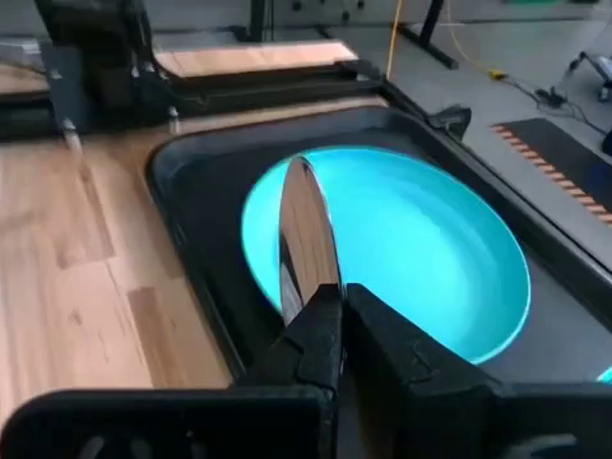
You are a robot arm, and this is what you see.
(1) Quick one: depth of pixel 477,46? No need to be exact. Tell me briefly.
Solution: Roughly 3485 mm.
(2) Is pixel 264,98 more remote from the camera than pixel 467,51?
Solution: no
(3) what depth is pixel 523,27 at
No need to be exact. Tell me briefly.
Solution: I'd say 4080 mm.
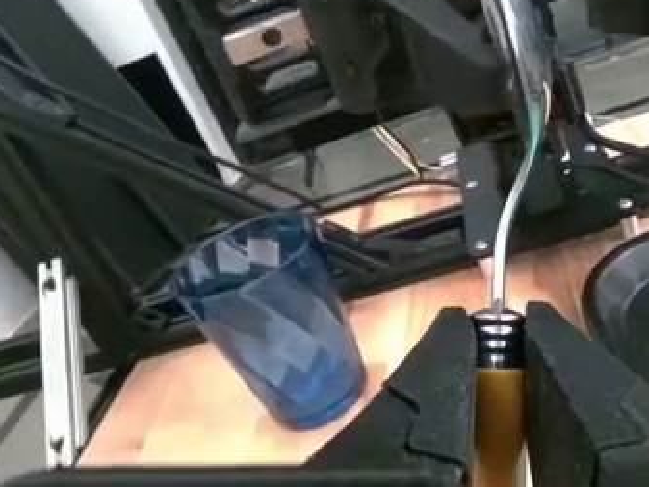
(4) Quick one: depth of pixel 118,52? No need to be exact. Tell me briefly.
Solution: Roughly 2864 mm.
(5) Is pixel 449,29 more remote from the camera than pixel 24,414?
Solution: no
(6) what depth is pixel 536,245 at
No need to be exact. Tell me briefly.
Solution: I'd say 442 mm.
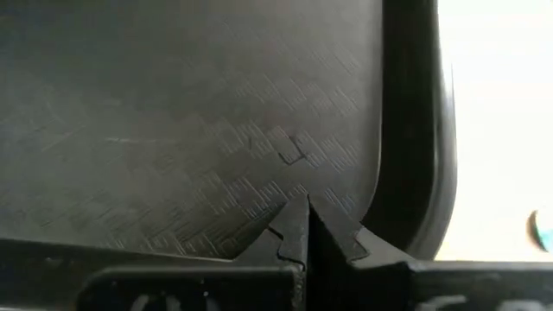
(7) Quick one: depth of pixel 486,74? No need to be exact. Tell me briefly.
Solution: Roughly 139 mm.
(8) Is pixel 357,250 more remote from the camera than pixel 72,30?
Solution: no
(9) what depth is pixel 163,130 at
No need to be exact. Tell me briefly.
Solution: I'd say 107 mm.
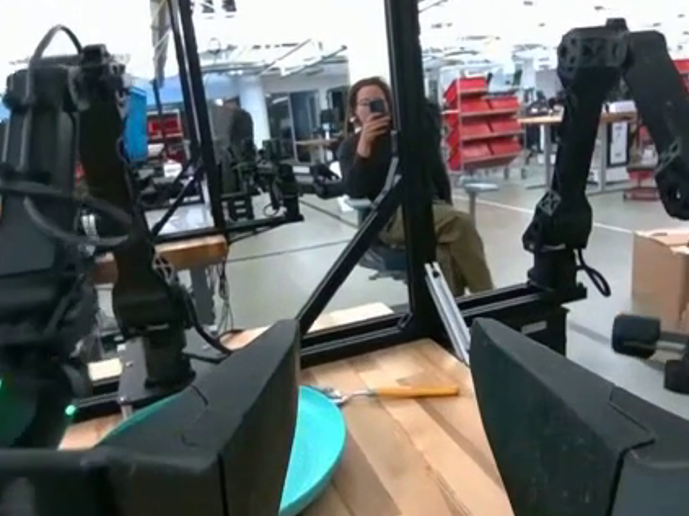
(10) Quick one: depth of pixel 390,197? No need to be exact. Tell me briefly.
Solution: Roughly 740 mm.
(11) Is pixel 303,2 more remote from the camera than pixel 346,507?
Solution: yes
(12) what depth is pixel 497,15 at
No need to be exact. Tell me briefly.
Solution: I'd say 5222 mm.
